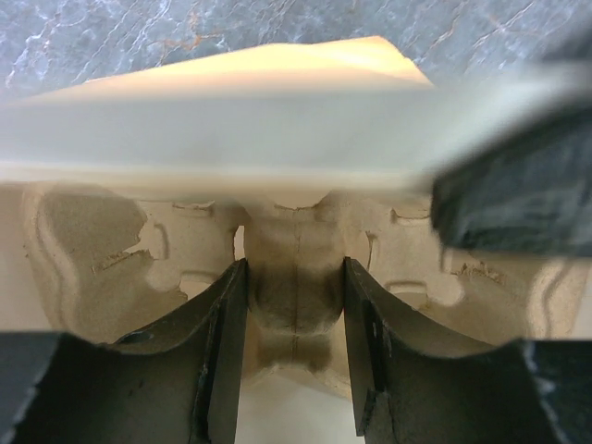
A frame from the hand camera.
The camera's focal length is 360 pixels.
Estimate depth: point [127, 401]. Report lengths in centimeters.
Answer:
about 5 cm
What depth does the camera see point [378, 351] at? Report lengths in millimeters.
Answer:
about 100 mm
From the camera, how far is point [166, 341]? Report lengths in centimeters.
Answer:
about 7 cm
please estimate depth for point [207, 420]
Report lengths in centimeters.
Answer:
about 9 cm
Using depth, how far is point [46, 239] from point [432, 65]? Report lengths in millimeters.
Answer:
about 313 mm
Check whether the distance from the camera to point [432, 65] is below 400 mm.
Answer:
yes
